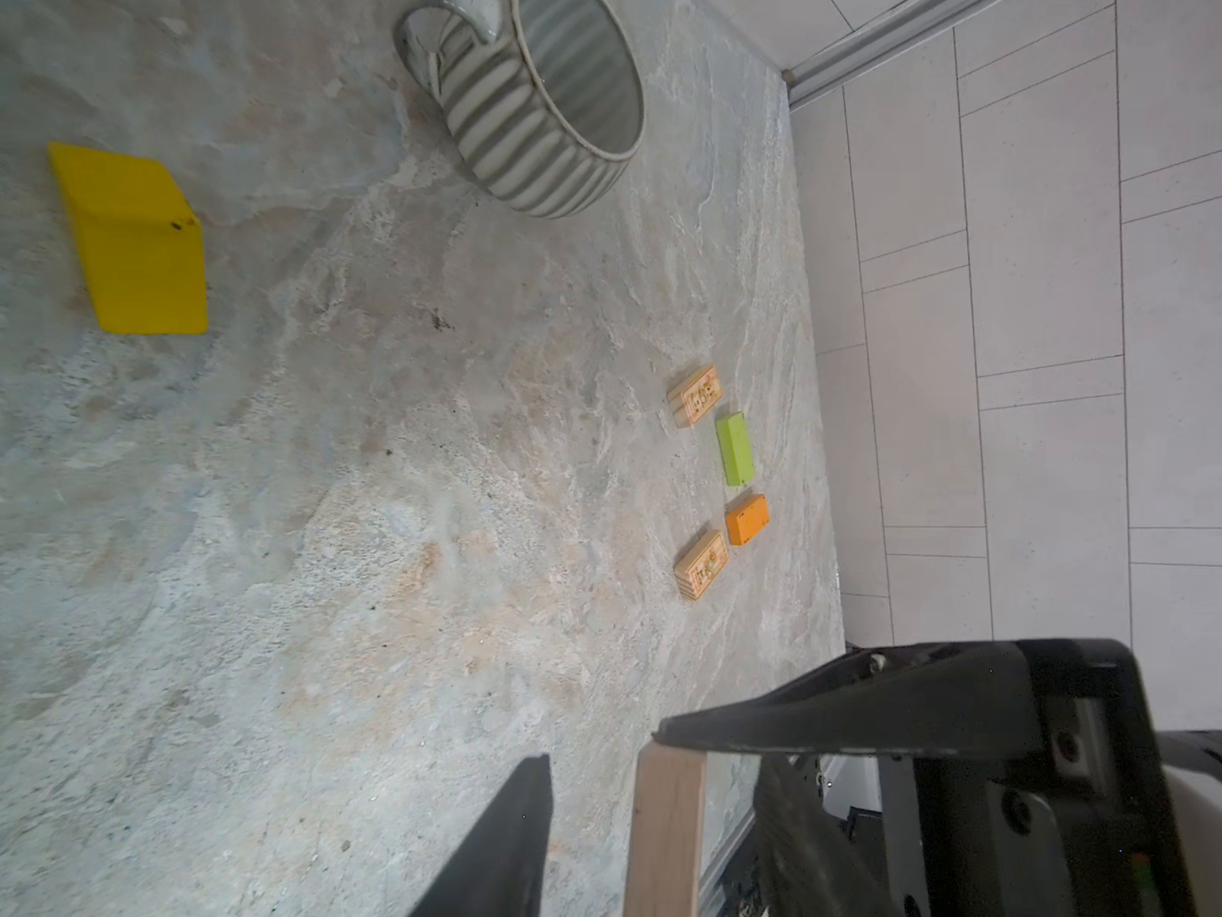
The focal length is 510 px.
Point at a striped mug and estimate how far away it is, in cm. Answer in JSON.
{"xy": [541, 119], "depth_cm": 23.9}
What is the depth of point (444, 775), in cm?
26.6
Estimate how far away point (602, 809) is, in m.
0.352
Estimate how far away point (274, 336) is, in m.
0.216
